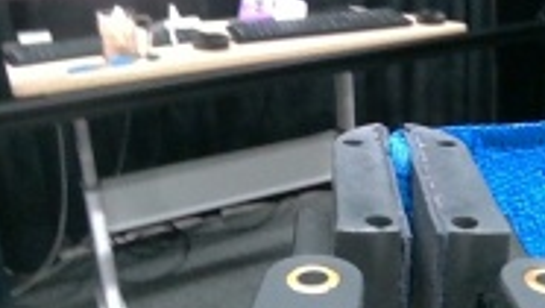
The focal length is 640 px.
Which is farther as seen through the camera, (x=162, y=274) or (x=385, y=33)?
(x=162, y=274)

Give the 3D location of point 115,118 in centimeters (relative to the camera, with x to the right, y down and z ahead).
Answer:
(-46.2, -10.6, 193.7)

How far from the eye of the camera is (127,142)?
2.03 m

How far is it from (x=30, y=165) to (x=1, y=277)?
48.9 cm

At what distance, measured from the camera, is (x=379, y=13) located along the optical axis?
157.1cm

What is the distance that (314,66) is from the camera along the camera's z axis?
3.939 ft

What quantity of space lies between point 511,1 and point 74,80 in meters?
0.96

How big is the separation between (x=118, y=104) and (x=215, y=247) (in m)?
1.09

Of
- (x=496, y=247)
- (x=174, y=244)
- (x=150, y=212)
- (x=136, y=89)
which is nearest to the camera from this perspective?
(x=496, y=247)

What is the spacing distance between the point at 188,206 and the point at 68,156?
1.348 feet

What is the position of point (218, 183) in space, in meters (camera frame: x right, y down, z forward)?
(-0.147, 0.081, 1.799)

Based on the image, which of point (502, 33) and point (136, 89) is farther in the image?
point (502, 33)

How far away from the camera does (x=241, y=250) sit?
2036mm

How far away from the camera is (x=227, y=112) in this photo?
2153mm

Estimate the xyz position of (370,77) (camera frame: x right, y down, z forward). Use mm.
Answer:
(375, -289, 2379)

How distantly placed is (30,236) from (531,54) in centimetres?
150.2

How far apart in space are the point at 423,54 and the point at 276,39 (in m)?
0.33

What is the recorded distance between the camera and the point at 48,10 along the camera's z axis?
5.988ft

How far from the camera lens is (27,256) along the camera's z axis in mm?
1969

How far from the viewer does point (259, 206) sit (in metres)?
2.33

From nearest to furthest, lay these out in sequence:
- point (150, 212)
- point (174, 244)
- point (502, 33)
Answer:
point (502, 33)
point (150, 212)
point (174, 244)

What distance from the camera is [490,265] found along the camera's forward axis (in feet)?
0.25

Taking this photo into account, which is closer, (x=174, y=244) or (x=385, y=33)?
(x=385, y=33)
